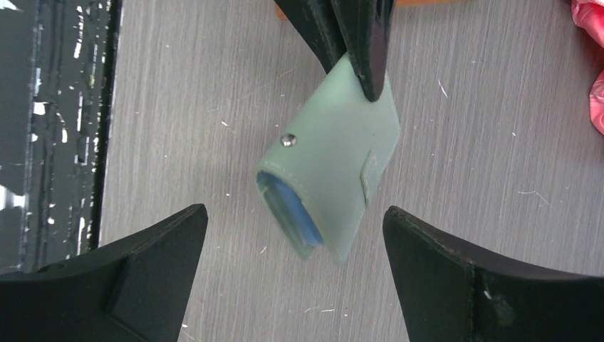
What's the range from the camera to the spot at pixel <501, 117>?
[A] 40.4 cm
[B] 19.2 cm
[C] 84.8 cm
A
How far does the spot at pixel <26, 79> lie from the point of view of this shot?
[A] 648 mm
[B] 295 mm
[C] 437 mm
B
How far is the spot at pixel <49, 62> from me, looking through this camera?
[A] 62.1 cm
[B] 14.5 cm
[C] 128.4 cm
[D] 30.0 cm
D
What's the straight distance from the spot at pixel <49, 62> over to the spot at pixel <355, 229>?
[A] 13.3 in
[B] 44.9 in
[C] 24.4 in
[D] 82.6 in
A
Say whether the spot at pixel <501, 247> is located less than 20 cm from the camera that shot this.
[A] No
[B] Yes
A
